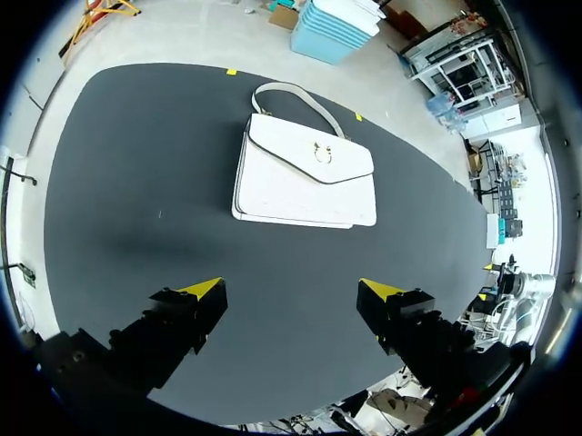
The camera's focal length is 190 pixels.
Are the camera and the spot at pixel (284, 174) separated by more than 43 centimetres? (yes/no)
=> no
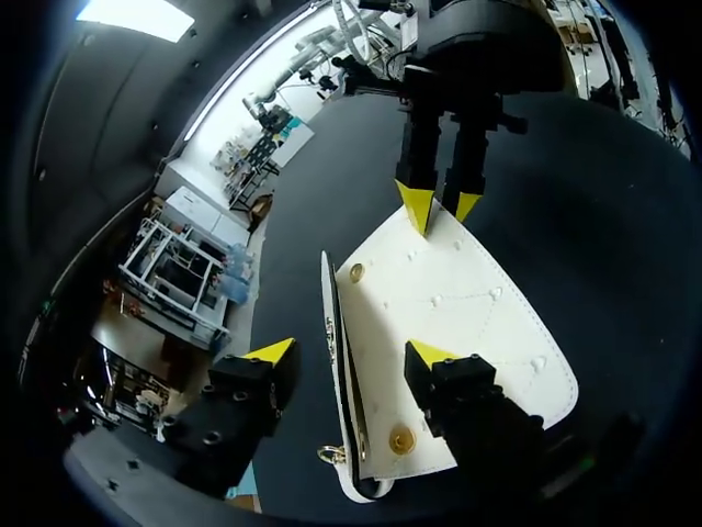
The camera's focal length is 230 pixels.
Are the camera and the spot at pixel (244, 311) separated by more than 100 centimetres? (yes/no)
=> yes
